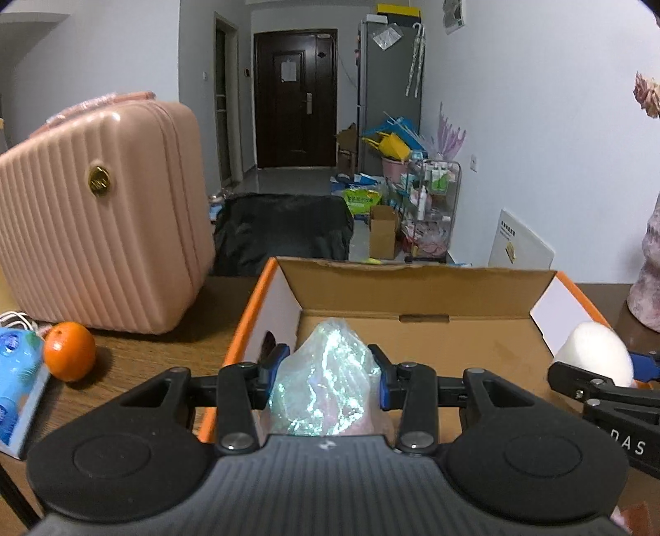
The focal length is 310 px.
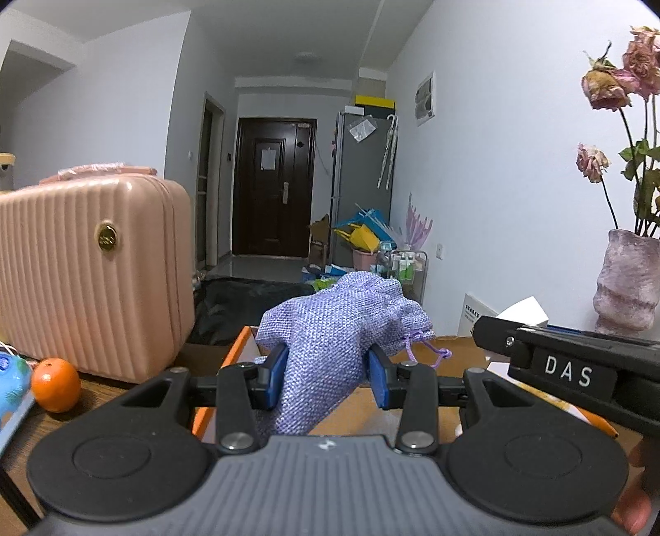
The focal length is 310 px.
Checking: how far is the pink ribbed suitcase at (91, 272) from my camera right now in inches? 10 in, roughly.
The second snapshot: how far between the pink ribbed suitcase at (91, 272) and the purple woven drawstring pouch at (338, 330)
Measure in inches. The distance is about 11 in.
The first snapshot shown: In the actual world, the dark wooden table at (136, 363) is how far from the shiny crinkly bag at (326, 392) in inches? The distance is about 10 in.
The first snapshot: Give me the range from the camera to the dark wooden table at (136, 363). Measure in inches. The depth is 10 in.
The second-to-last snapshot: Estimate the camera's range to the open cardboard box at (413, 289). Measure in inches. Its depth is about 12 in.
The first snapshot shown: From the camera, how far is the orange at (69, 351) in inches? Depth: 8 in.
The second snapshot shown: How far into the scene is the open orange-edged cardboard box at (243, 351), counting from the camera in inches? About 12 in.
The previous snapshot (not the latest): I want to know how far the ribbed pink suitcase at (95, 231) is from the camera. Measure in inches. Estimated at 8 in.
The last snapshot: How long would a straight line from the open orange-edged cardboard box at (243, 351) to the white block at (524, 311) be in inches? My estimate is 10 in.
